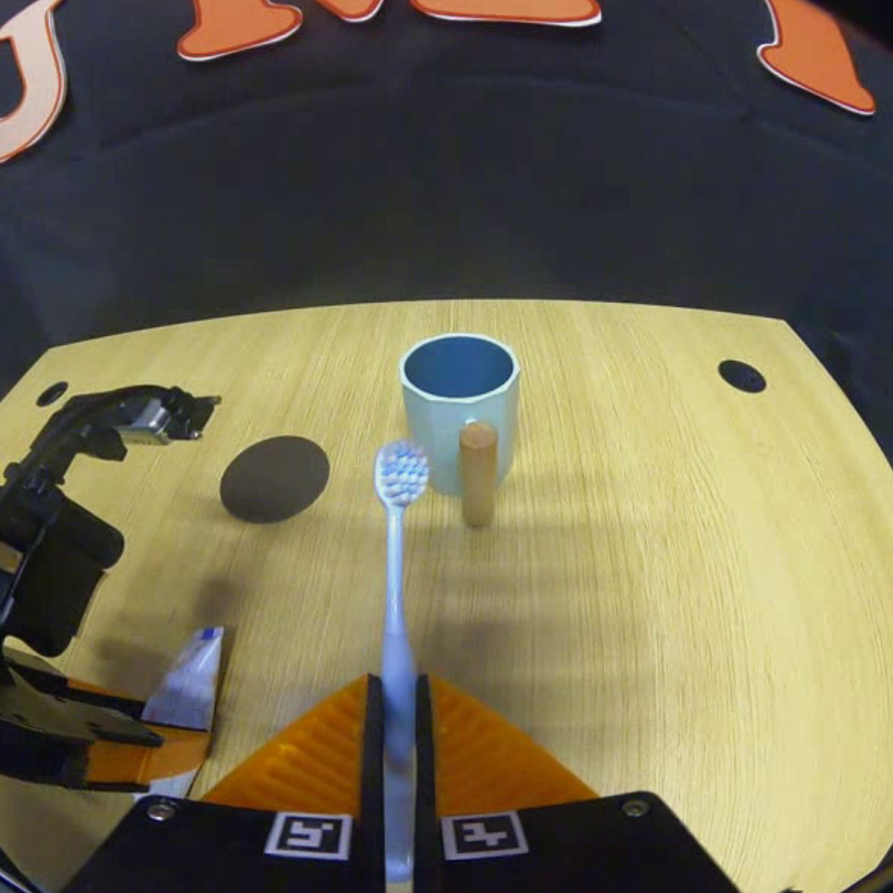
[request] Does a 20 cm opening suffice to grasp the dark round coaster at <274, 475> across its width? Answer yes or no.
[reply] yes
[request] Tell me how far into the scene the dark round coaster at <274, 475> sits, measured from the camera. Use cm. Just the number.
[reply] 39.1
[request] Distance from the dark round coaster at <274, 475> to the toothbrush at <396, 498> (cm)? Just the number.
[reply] 25.0
